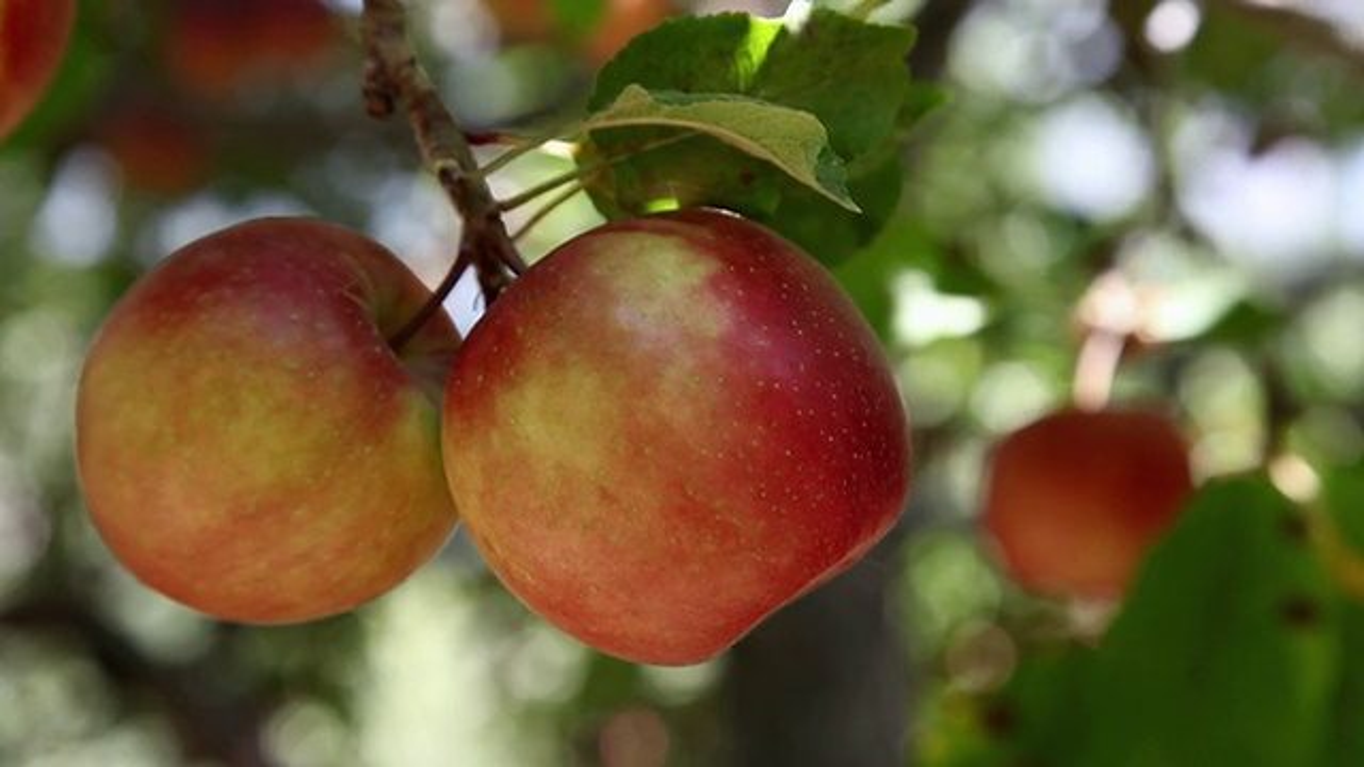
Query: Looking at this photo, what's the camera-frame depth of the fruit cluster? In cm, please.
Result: About 38.5 cm
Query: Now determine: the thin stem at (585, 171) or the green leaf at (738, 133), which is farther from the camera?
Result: The thin stem
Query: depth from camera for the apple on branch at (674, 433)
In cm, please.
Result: About 38.0 cm
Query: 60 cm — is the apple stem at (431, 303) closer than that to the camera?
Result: Yes
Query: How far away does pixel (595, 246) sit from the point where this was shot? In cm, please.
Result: About 39.7 cm
